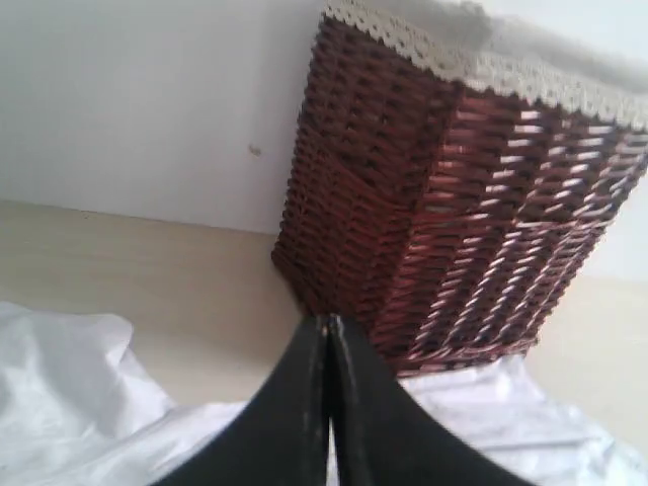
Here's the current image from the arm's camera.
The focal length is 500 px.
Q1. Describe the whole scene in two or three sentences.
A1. A dark reddish-brown woven basket with a pale trim along its top stands on a light tan surface in front of a plain pale wall. White fabric is spread loosely in front of it. The dark tip of a gripper reaches in from the bottom of the photo.

Q2. Is the point @ <71, 386> at less than 40 inches from the camera? Return a boolean.
A2. true

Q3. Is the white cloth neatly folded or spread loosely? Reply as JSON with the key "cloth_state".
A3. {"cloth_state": "spread loosely"}

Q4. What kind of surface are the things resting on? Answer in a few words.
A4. A flat, light tan surface

